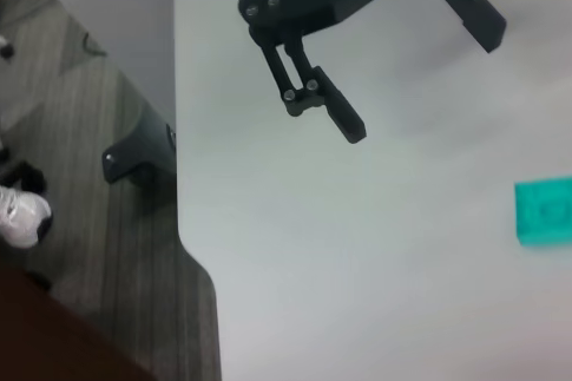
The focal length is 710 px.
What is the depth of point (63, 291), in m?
1.57
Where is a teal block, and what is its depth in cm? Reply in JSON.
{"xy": [552, 210], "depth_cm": 33.7}
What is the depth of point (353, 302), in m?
0.37
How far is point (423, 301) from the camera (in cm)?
34.9
